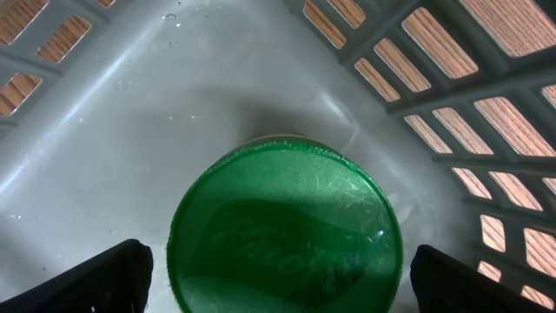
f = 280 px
* **Vertical direction from the tool axis to the green-lidded container at (x=284, y=243) in wrist view:** up
* **sideways alignment to the green-lidded container at (x=284, y=243):** 0.1 inches to the right
